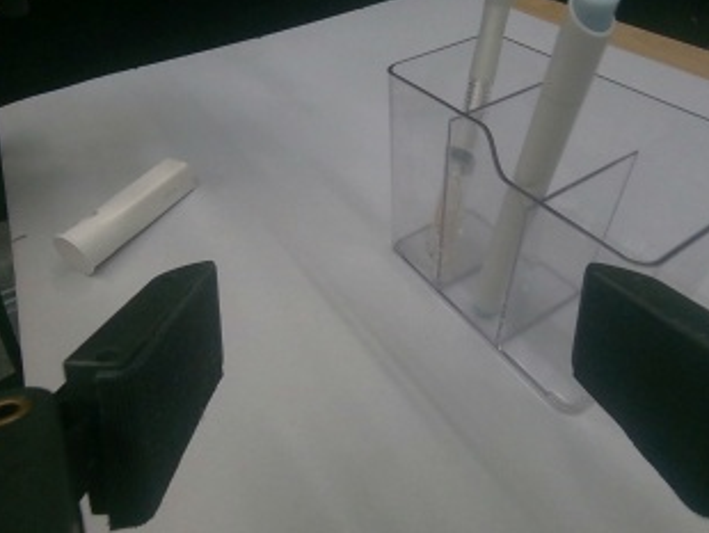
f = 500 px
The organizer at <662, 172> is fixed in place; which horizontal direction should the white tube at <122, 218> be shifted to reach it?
right
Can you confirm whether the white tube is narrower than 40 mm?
yes
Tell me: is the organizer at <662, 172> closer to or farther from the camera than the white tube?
closer
